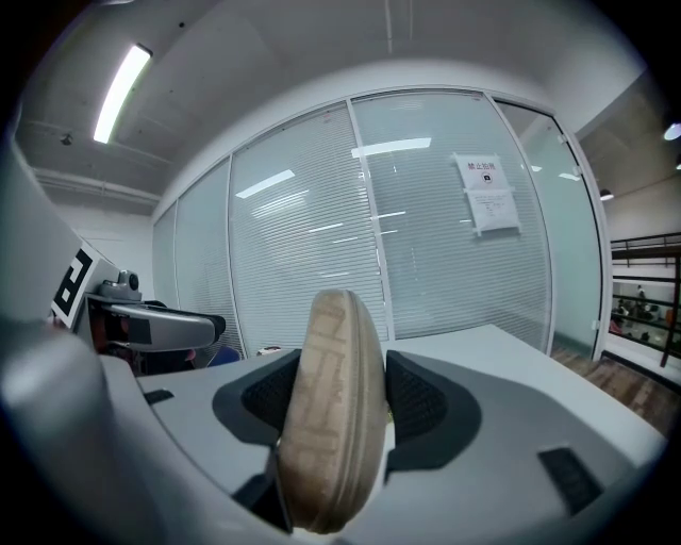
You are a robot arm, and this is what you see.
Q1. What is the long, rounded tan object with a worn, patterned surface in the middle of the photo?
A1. The sole of a shoe

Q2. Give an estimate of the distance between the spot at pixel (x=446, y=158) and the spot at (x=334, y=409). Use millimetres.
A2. Around 1136 mm

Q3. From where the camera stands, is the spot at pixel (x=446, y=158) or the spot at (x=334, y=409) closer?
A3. The spot at (x=334, y=409)

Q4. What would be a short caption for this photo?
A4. Gripper holding a shoe in an office

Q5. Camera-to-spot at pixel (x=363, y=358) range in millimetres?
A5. Around 76 mm

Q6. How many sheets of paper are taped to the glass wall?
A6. Two

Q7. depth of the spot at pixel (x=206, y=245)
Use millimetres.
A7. Around 1168 mm

